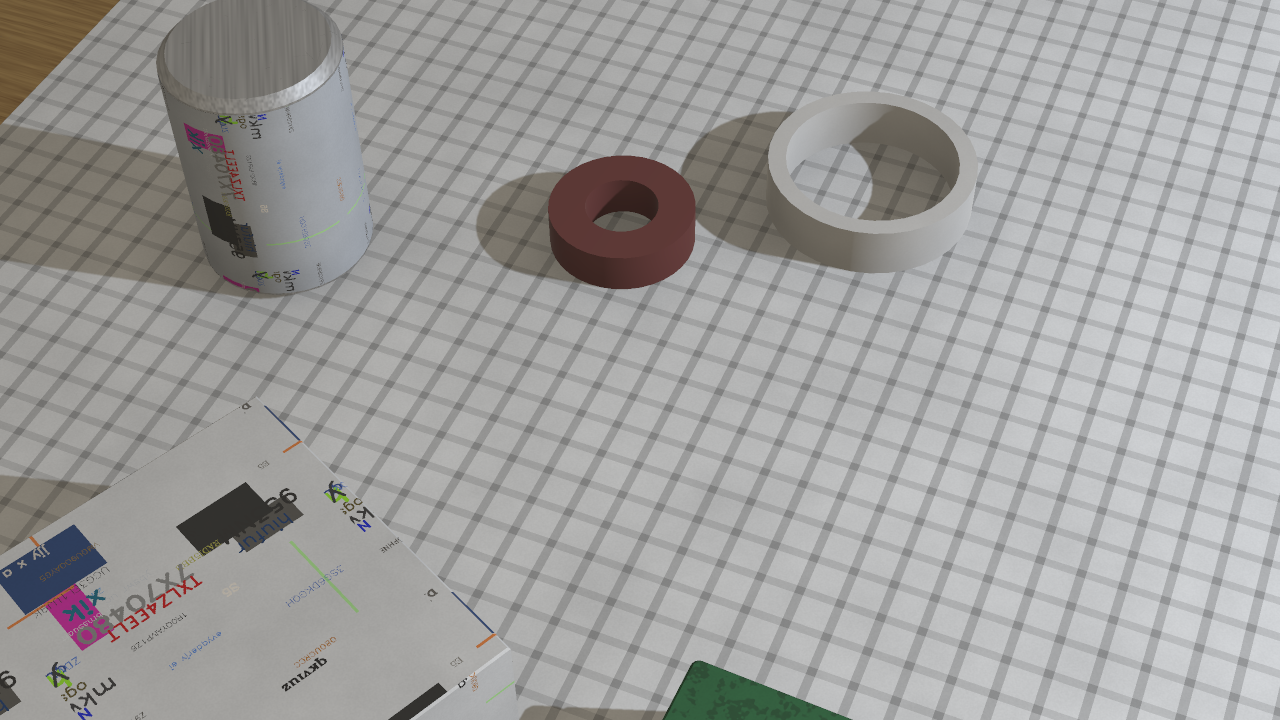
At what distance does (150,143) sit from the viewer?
872mm

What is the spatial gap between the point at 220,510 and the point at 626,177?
260mm

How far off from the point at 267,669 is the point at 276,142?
229mm

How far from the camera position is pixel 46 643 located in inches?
24.21

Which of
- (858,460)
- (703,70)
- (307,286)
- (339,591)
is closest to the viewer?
(339,591)

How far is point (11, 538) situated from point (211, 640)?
0.495 ft

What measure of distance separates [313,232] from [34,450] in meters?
0.142

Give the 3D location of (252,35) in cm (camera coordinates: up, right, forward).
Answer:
(13.0, -15.5, 75.0)

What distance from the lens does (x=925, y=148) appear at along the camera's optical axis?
0.854m

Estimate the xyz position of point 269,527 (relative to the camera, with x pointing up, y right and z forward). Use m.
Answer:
(-0.058, -0.127, 0.645)

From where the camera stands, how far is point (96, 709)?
1.963 feet

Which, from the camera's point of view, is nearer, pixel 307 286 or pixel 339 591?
pixel 339 591

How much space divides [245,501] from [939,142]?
36.2 centimetres

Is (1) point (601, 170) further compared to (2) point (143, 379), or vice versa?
(1) point (601, 170)

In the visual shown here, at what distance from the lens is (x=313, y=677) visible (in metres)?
0.605

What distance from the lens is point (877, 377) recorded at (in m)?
0.773

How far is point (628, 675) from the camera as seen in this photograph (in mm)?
680

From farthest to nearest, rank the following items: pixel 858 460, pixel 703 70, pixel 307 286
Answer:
pixel 703 70, pixel 307 286, pixel 858 460

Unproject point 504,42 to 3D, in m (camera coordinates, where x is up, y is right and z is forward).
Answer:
(0.155, -0.066, 0.918)

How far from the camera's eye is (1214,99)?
884 mm

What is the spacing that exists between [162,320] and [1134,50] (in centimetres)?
47.4

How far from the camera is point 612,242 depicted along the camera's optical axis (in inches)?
31.46
